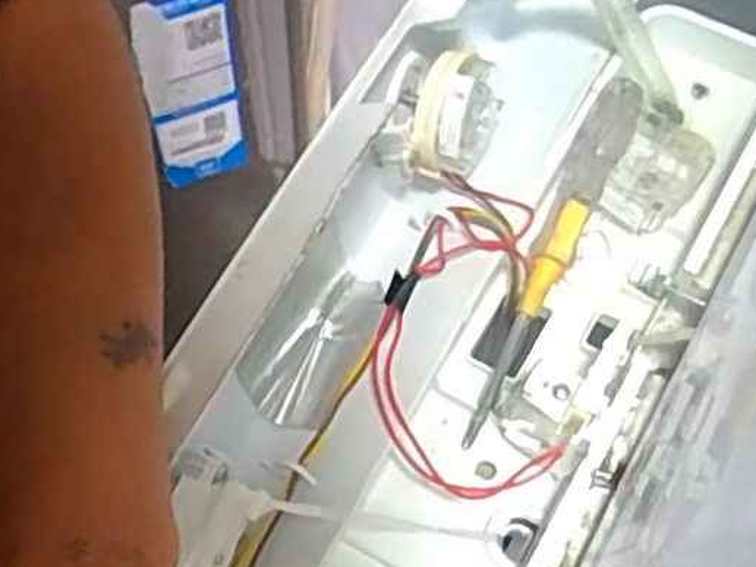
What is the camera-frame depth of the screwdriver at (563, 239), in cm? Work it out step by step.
Opposite edges: (637, 85), (462, 445)
Real span parallel to the image plane ≈ 19.2 cm
Span in the image = √((637 − 462)² + (445 − 85)²) = 400 px
Focal length ≈ 920 px
Depth = focal length × real span ÷ span in the image = 920 × 19.2 ÷ 400 = 44.2 cm
